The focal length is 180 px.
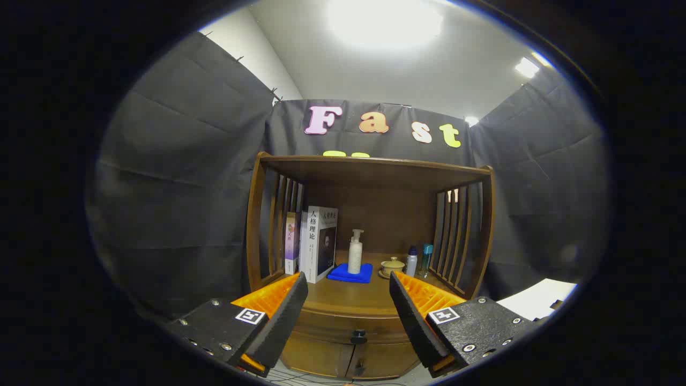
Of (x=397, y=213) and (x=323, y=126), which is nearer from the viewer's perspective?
(x=397, y=213)

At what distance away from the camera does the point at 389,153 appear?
1134 millimetres

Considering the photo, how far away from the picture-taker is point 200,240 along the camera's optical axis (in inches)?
26.12

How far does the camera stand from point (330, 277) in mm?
510

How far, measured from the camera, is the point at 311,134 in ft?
3.858

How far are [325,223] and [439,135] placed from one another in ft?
3.873

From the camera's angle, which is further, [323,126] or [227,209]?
[323,126]

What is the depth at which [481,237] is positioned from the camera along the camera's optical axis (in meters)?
0.306

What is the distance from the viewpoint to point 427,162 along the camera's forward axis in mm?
325

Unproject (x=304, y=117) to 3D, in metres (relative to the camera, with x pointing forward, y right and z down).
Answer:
(1.186, -0.336, -0.728)

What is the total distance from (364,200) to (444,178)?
33.8 cm

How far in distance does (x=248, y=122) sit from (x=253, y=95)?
295mm

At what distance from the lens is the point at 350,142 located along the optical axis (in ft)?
3.801

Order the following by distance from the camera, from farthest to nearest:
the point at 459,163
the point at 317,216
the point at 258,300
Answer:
the point at 459,163
the point at 317,216
the point at 258,300

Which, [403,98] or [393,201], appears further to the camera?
[403,98]

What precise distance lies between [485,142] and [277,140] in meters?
1.621

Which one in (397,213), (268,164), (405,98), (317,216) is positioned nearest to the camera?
(268,164)

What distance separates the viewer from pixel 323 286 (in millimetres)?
456

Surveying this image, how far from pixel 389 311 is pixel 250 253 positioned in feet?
1.161

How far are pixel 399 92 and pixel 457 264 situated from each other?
2.454 meters

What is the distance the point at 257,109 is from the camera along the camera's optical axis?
3.366 feet

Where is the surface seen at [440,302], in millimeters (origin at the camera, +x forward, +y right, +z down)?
(81, 58, 74)

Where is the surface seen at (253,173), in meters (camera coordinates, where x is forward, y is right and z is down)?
(0.355, -0.214, -0.070)
